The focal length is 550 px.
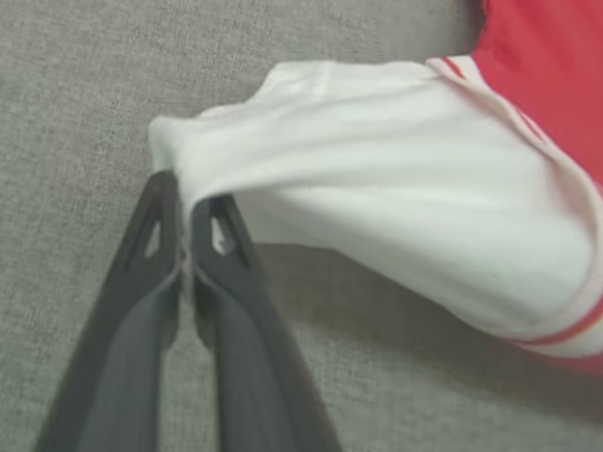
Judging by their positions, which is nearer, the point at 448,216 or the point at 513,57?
the point at 448,216

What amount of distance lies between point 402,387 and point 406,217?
65mm

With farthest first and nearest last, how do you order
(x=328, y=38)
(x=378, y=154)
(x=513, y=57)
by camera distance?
1. (x=513, y=57)
2. (x=328, y=38)
3. (x=378, y=154)

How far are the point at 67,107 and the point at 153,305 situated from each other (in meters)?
0.114

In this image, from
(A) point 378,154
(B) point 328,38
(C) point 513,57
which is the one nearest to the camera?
(A) point 378,154

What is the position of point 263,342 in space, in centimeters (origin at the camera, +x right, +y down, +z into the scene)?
(-0.5, 1.5, 7.3)

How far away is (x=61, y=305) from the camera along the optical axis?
14.5 cm

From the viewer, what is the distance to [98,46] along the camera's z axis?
17.2 centimetres

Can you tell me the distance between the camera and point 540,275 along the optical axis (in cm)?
14.7

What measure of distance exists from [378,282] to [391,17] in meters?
0.111

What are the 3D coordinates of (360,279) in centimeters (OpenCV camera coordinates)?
(1.7, 1.6, 18.2)

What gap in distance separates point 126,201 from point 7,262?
0.039 metres

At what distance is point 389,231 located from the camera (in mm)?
133

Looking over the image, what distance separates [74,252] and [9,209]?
0.077 feet

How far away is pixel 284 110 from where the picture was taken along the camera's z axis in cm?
13.6

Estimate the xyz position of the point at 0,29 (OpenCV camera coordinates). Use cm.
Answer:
(-10.1, -6.6, 16.1)

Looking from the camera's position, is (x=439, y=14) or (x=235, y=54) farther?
(x=439, y=14)

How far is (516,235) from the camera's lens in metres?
0.145

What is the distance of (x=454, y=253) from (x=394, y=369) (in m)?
0.053

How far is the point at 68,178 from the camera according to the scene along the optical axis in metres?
0.154

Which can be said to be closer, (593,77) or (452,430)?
(452,430)

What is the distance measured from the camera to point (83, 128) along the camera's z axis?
0.161m

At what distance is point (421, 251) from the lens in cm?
13.8
